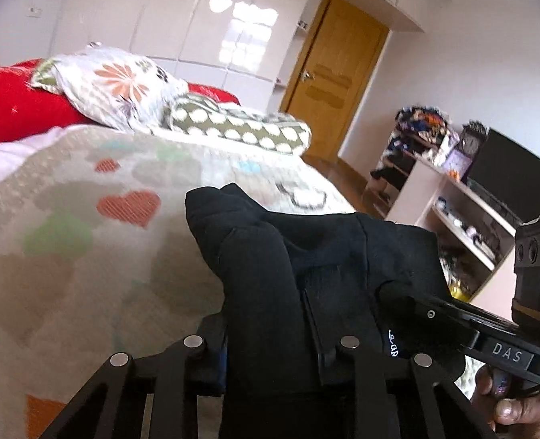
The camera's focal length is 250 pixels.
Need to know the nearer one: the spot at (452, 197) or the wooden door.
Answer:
The spot at (452, 197)
